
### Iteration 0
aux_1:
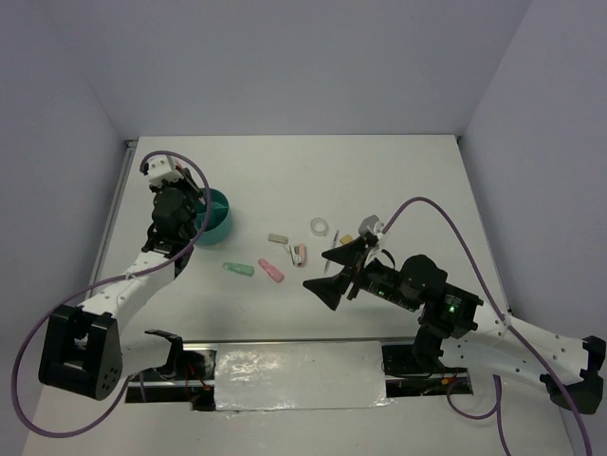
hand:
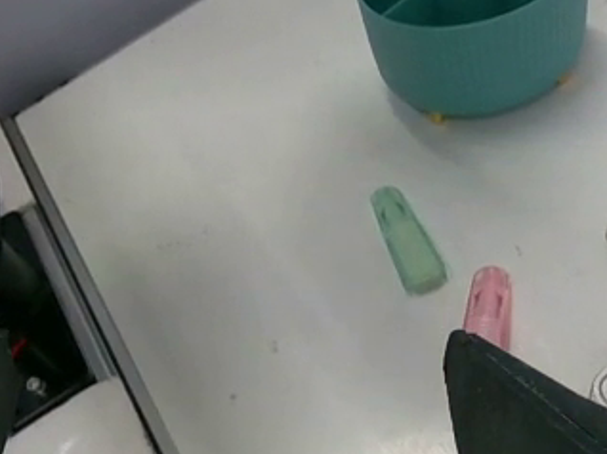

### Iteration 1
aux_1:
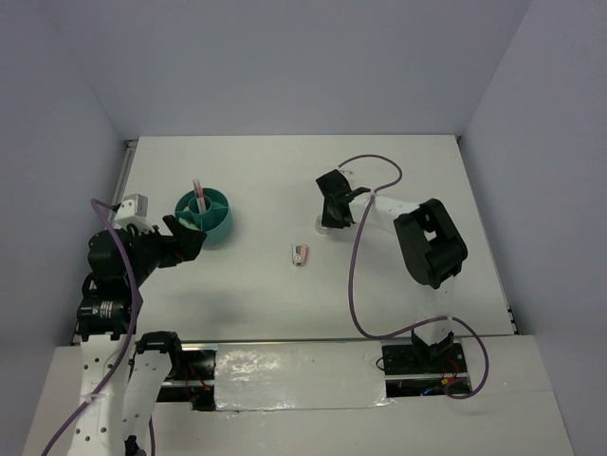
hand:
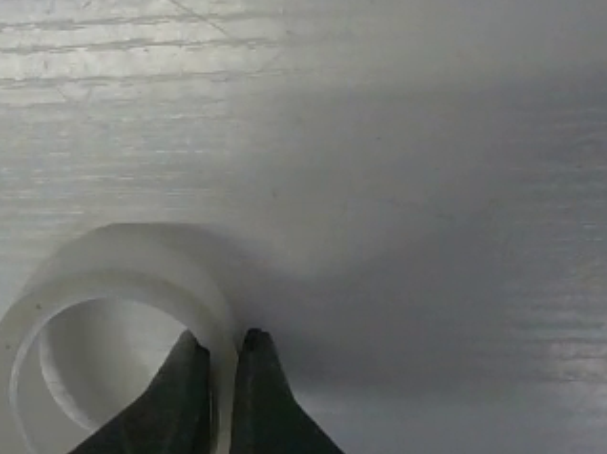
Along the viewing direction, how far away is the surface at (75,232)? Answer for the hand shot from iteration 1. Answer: 14.4 centimetres
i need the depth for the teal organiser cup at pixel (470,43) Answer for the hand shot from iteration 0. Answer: 46.6 centimetres
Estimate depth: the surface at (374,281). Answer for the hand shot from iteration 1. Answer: 14.2 centimetres
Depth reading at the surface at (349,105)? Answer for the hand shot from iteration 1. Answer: 13.3 centimetres
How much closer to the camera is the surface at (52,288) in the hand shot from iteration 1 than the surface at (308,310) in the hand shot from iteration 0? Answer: 34.0 centimetres
